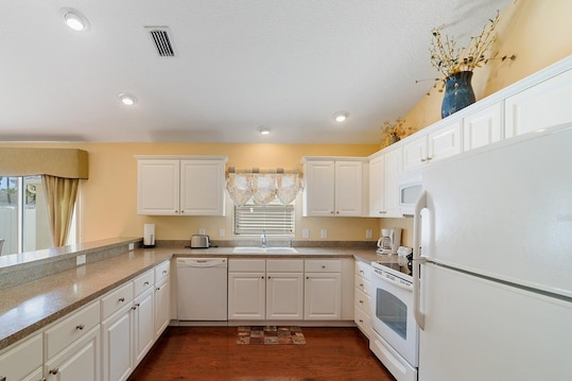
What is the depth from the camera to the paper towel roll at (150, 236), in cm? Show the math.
Opposite edges: (149, 223), (149, 247)
Physical size parallel to the image plane ~ 33.7 cm
Size in the image = 247 - 223 = 24 px
Focal length ~ 240 px
Distance = focal length * physical size / size in the image = 240 * 33.7 / 24 = 337.0 cm
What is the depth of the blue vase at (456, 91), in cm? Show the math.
Opposite edges: (472, 71), (441, 118)
Physical size parallel to the image plane ~ 45.1 cm
Size in the image = sqrt((472 - 441)**2 + (118 - 71)**2) = 56 px
Distance = focal length * physical size / size in the image = 240 * 45.1 / 56 = 193.3 cm
